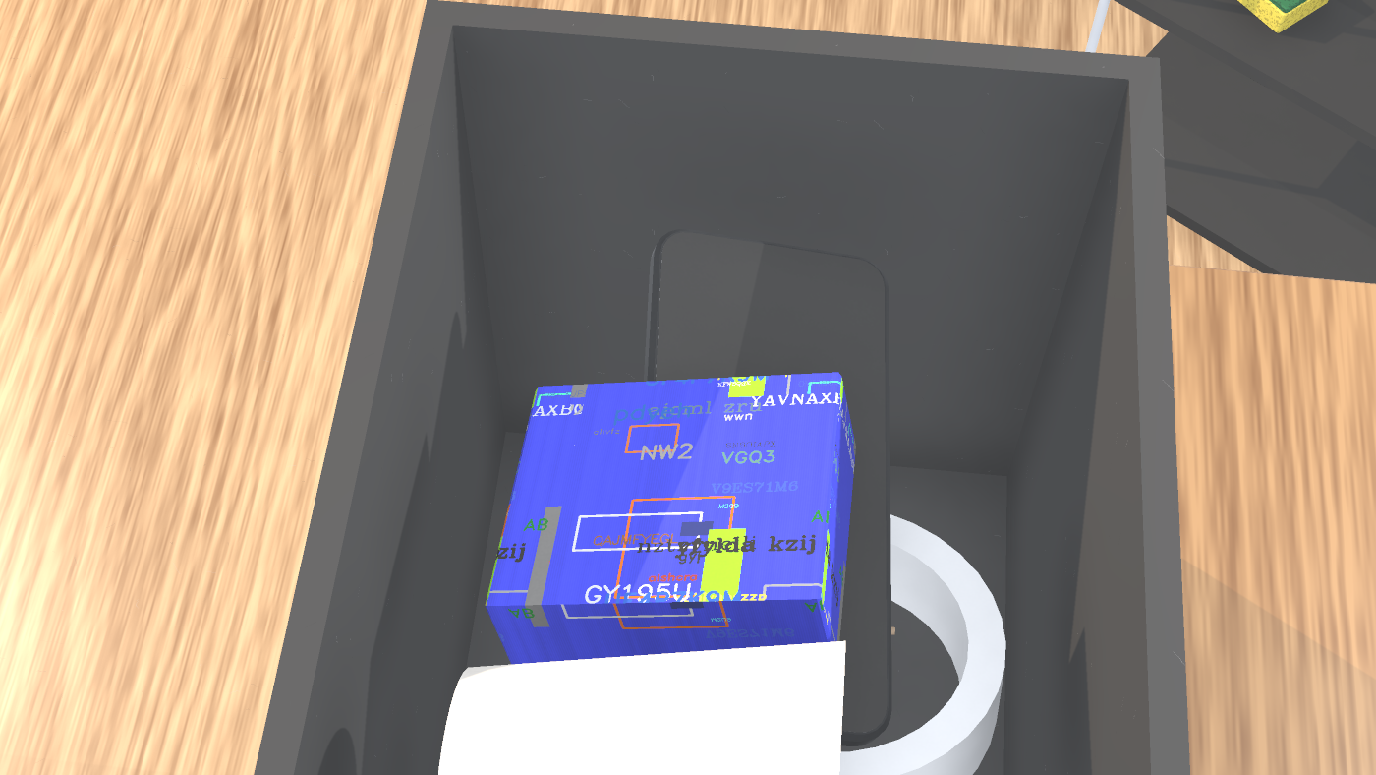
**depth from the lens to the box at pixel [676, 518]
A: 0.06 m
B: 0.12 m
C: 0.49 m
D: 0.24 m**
C

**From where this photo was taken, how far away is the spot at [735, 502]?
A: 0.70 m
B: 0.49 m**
B

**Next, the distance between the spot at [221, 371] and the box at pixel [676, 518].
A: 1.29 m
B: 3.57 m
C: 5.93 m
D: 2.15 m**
A

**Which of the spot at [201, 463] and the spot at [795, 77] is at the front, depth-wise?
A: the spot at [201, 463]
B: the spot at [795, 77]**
B

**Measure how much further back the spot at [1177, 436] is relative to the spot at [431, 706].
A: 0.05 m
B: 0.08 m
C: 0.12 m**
C

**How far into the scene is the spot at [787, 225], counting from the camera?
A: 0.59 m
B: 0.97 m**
A

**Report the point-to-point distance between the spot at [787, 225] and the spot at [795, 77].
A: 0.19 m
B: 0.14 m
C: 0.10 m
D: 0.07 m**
D

